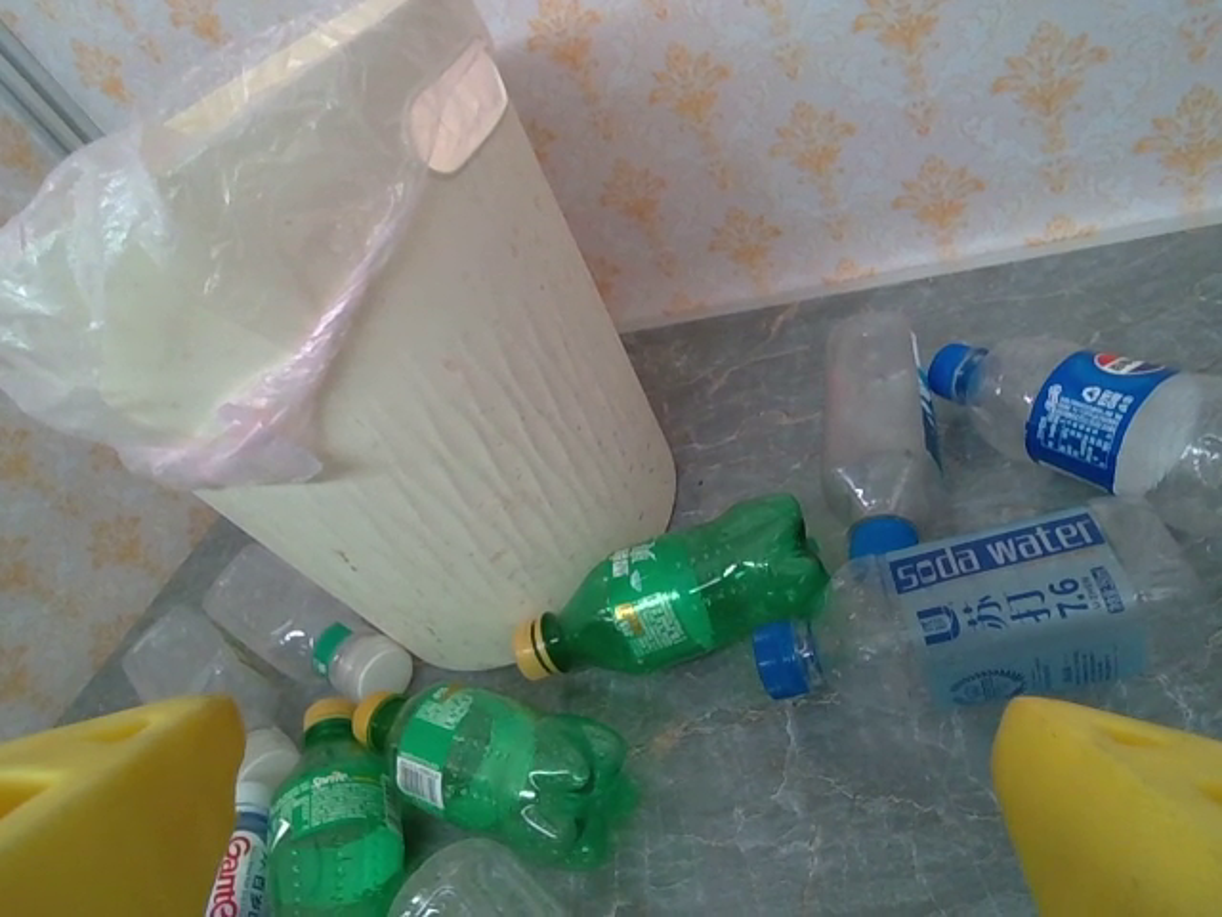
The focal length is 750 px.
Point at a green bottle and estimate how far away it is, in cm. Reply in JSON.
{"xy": [669, 583], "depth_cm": 34.7}
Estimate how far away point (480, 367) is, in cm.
31.8
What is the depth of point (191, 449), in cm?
29.4
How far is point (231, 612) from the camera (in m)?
0.486
